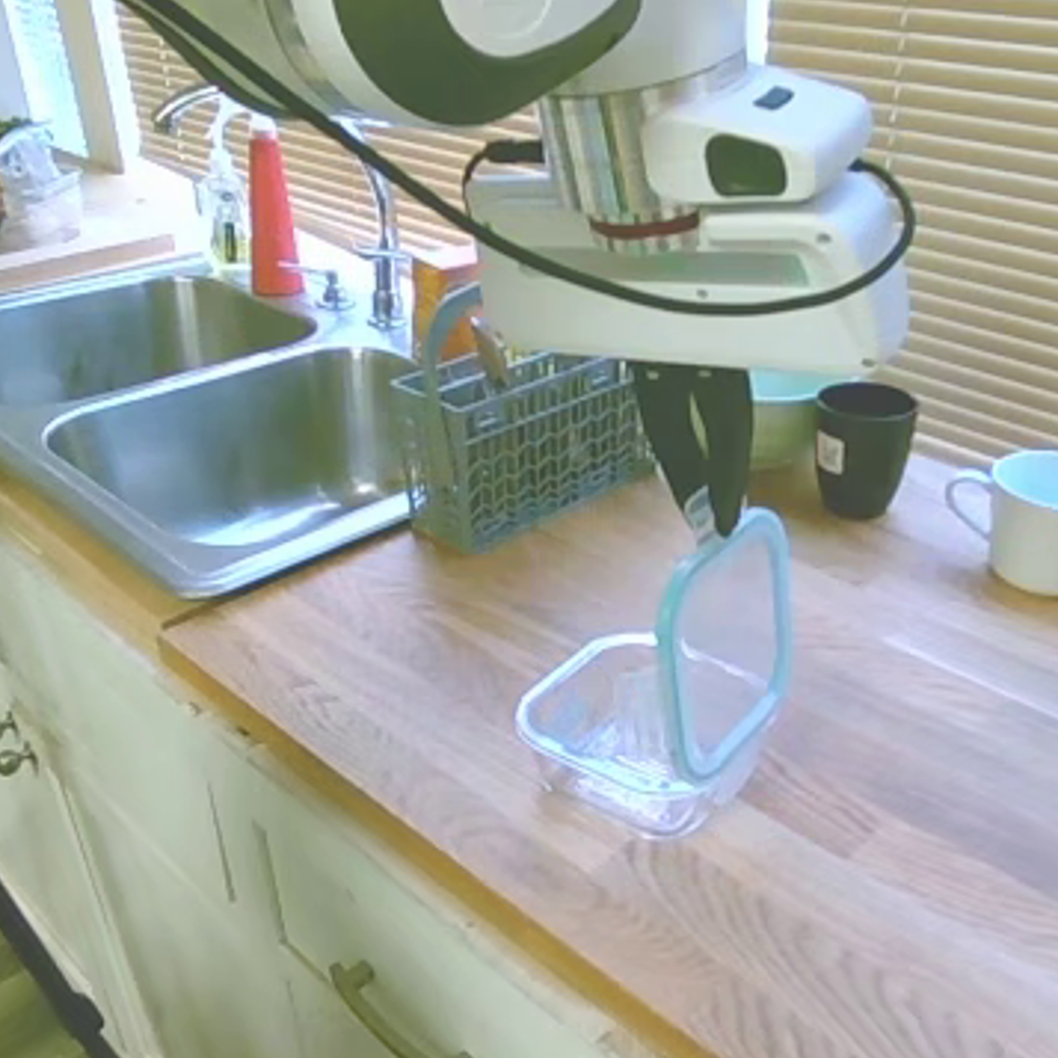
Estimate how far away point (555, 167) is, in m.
0.469
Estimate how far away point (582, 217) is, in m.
0.500
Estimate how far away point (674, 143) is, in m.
0.436
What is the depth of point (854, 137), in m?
0.440
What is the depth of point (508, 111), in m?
0.391
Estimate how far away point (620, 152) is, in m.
0.444
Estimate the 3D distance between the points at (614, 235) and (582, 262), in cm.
3.9
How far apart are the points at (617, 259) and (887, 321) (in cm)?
12.1
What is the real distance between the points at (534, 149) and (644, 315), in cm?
8.5
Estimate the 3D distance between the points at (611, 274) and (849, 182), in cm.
11.2
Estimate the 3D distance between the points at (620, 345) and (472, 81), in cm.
17.8
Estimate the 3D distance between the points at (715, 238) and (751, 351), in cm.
5.0
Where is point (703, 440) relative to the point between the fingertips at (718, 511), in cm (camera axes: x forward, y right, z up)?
-3.7, -1.0, 3.2
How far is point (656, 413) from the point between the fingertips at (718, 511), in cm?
6.3
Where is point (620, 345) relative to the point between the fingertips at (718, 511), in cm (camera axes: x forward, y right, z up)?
-5.3, -4.8, 7.3
